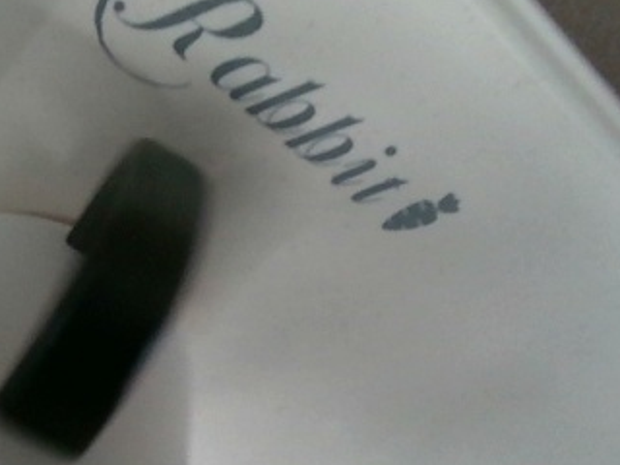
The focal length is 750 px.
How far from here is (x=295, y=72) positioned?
0.151 metres

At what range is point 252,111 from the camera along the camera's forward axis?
156mm

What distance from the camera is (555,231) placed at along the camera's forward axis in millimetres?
178

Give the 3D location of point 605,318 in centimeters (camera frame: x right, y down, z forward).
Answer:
(7.2, 2.2, 19.5)

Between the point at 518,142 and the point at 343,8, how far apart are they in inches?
1.87

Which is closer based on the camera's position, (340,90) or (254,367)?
(340,90)

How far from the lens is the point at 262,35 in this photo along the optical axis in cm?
14.6

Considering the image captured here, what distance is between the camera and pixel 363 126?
0.523 ft

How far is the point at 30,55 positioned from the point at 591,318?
146 millimetres

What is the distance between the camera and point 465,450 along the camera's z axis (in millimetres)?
225

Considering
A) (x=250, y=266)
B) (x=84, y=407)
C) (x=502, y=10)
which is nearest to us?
(x=84, y=407)

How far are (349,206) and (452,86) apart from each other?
0.111ft

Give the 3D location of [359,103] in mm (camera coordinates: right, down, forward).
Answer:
(10, -26, 156)

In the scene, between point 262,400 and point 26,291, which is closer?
point 26,291

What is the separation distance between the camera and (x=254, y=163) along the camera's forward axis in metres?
0.163

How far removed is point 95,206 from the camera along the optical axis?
158 millimetres

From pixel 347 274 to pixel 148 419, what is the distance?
2.38 inches

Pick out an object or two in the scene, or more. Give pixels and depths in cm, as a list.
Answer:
- black handle [109, 297]: 12.4 cm
- tray [520, 310]: 19.2 cm
